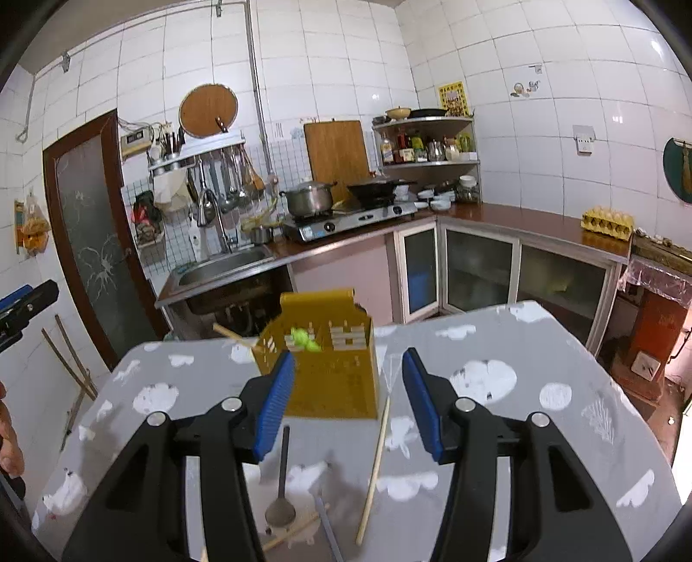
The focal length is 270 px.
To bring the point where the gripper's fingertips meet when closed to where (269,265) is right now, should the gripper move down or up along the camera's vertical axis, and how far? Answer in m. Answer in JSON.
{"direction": "up", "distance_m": 0.114}

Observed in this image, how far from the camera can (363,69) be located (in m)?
1.547

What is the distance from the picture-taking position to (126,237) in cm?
117.9

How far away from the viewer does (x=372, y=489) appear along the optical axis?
0.779ft

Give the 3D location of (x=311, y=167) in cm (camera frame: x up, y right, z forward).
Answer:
(75.9, -22.9, 160.9)

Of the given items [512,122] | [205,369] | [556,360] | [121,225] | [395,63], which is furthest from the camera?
[395,63]

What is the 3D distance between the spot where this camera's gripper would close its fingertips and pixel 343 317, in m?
0.237

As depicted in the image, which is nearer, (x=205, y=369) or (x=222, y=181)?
(x=205, y=369)

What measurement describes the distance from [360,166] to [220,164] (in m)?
0.943

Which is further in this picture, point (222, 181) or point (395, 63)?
point (395, 63)

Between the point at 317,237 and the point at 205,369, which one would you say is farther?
the point at 317,237

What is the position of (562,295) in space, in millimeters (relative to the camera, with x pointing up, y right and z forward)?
(-55, 1000, 936)

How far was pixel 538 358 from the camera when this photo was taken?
359 mm

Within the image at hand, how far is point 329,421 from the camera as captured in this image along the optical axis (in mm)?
347

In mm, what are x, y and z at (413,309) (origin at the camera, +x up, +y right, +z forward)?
(-161, 412, 1615)

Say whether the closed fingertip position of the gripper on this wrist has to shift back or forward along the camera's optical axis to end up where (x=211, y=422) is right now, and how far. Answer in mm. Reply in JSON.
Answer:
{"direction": "back", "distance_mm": 64}

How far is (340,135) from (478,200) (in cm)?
108.1

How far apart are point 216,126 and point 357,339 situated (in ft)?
5.082

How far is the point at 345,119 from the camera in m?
1.621

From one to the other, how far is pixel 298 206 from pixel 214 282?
23.00 inches

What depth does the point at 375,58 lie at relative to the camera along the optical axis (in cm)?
154.8

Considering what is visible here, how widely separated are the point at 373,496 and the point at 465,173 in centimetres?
203.7

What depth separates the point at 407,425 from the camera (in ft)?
1.040

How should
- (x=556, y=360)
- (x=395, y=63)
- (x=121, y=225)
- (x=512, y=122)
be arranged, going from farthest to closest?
(x=395, y=63)
(x=512, y=122)
(x=121, y=225)
(x=556, y=360)

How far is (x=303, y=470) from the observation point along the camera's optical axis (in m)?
0.272

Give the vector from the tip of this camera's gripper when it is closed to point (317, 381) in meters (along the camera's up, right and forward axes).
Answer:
(-0.088, -0.038, 0.194)

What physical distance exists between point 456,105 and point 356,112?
773mm
